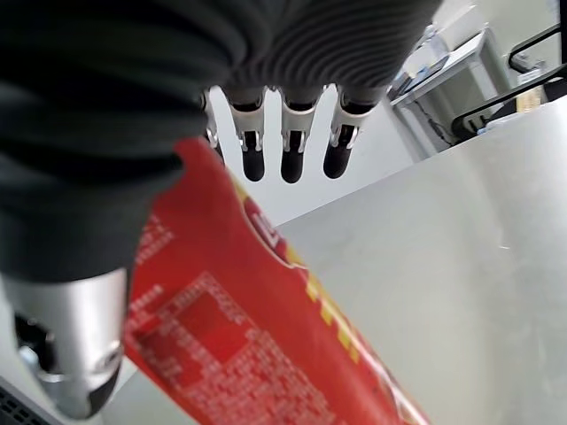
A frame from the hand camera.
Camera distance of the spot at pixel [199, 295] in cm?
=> Around 8.3 centimeters
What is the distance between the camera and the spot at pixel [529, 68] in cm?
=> Around 107.5 centimeters
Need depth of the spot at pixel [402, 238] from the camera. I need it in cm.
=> Around 33.7 centimeters
